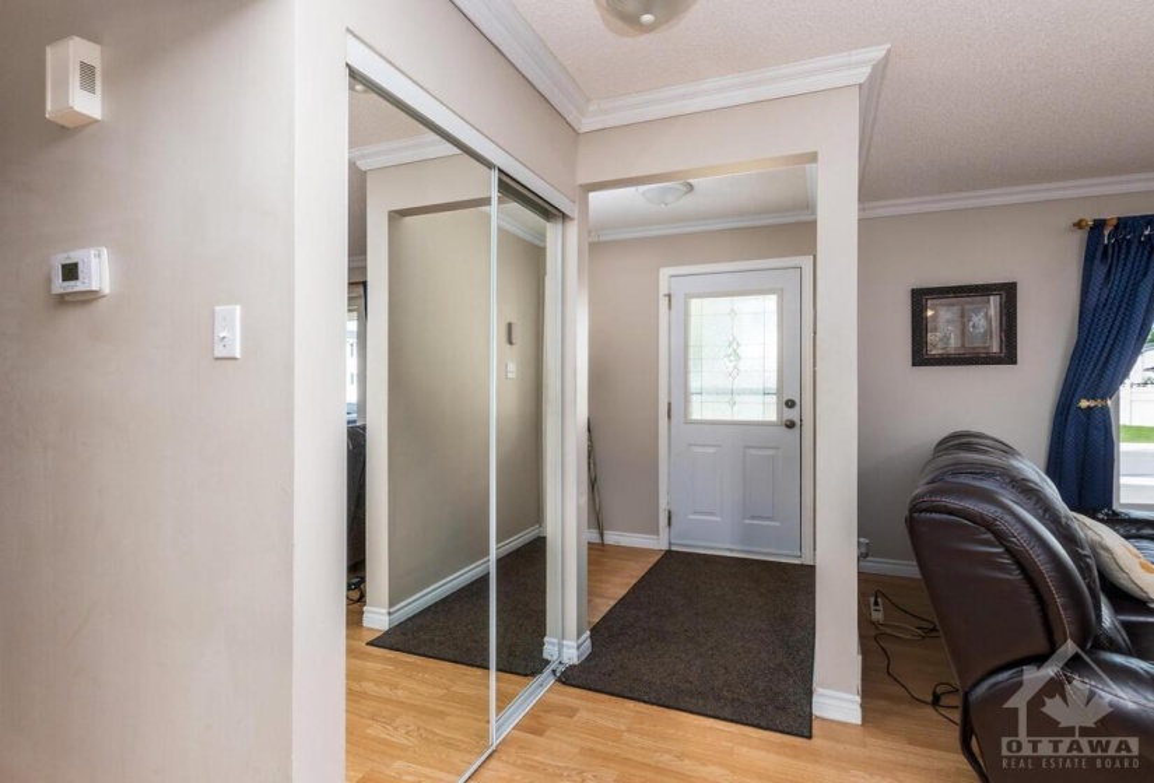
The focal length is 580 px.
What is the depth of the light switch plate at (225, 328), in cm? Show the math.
Edge pixels: (227, 305), (227, 359)
Actual size ≈ 11.8 cm
Size in the image = 359 - 305 = 54 px
Distance = focal length · actual size / size in the image = 580 · 11.8 / 54 = 126.7 cm
